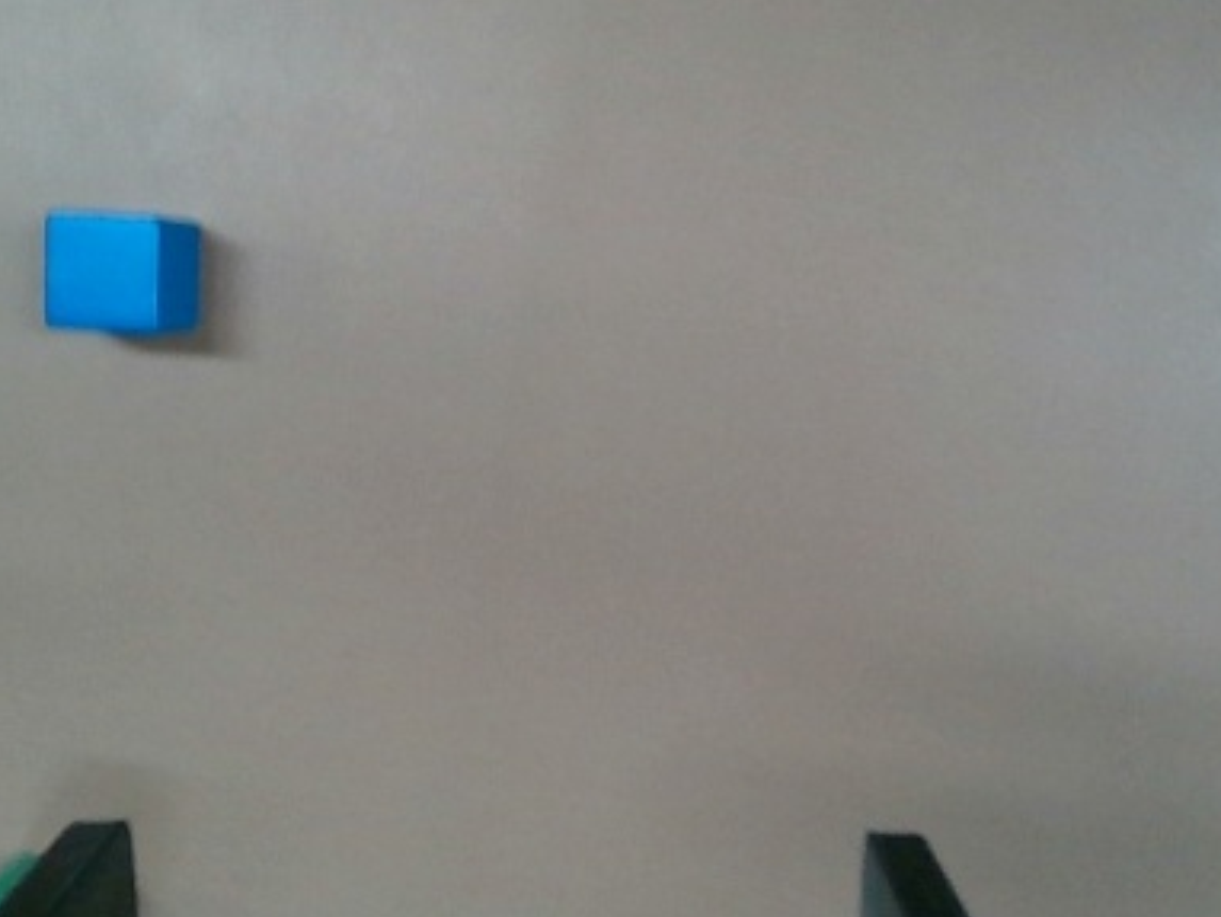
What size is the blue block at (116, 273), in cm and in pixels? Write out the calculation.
True span ≈ 6.3 cm
Opposite edges: (46, 273), (199, 273)
Span in pixels = 199 − 46 = 153 px
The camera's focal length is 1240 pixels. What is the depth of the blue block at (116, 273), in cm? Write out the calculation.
Distance = focal length × true span ÷ span in pixels = 1240 × 6.3 ÷ 153 = 51.1 cm
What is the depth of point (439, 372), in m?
0.57
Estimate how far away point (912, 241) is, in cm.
55.3
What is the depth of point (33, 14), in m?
0.56
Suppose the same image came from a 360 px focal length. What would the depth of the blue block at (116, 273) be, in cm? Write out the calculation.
Distance = focal length × true span ÷ span in pixels = 360 × 6.3 ÷ 153 = 14.8 cm
